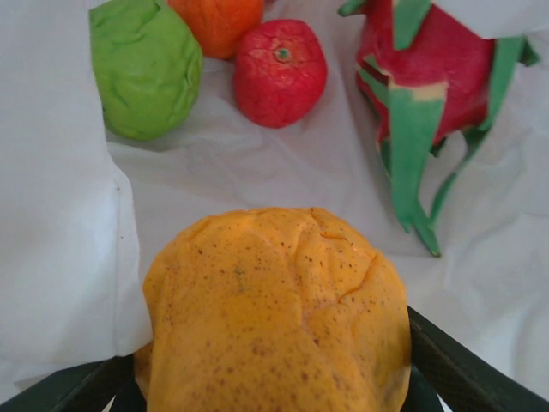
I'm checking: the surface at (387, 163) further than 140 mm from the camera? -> Yes.
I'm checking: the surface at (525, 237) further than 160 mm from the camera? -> Yes.
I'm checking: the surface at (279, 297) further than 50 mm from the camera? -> Yes.
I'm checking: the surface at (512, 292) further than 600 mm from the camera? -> No.
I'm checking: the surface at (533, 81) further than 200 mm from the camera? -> Yes.
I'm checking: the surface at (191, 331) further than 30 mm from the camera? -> Yes.
